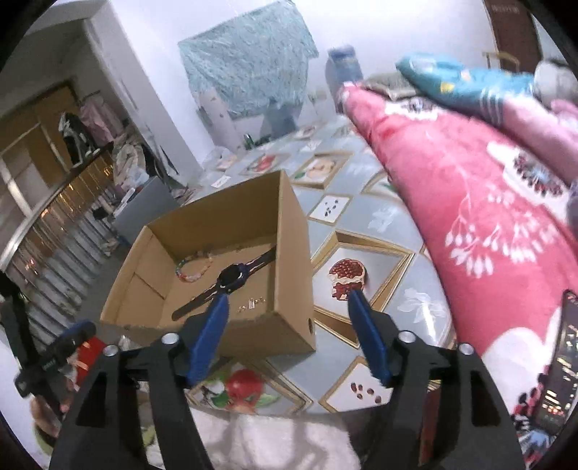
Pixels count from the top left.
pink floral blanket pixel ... [470, 217]
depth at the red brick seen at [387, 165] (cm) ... Red brick not visible.
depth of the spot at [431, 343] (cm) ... 16.7
